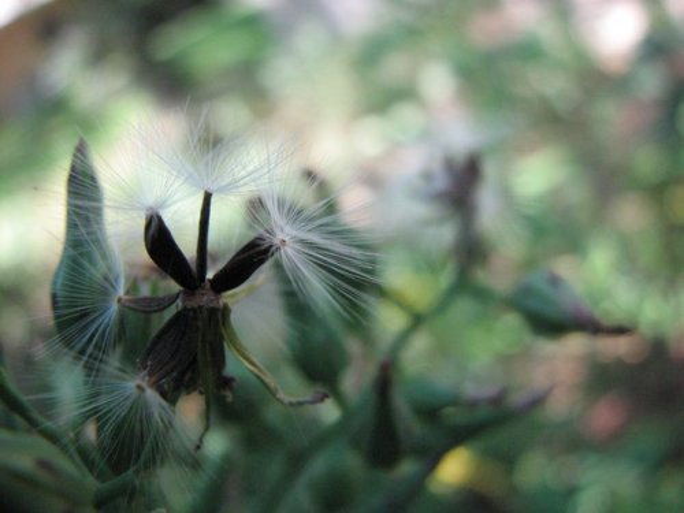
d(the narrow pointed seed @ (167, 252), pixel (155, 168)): 0.9 cm
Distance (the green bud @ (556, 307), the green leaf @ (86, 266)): 3.2 cm
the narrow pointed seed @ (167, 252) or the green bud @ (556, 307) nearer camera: the narrow pointed seed
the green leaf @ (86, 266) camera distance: 7.7 cm
